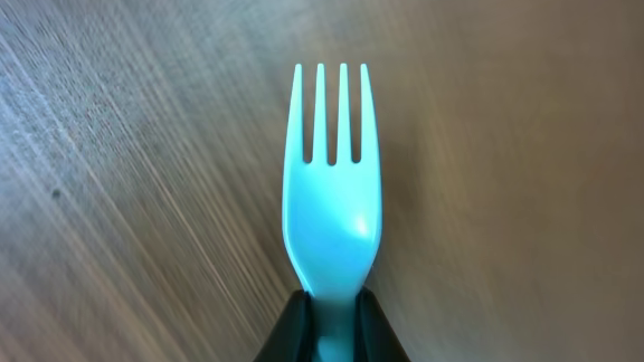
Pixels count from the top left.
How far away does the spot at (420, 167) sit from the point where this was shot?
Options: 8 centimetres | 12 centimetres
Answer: 12 centimetres
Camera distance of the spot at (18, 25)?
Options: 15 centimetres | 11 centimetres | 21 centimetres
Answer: 11 centimetres
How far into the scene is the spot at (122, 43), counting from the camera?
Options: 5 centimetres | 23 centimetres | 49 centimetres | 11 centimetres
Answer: 11 centimetres
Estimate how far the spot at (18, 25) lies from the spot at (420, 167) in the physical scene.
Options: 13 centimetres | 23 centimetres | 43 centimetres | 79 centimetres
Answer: 13 centimetres
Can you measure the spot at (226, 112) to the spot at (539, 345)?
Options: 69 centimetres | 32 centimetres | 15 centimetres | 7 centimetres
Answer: 15 centimetres
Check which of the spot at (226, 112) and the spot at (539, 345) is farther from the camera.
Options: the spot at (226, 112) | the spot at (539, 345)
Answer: the spot at (539, 345)
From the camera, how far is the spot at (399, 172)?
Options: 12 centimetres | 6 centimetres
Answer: 12 centimetres
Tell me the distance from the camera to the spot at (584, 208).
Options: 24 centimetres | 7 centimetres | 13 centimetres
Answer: 13 centimetres
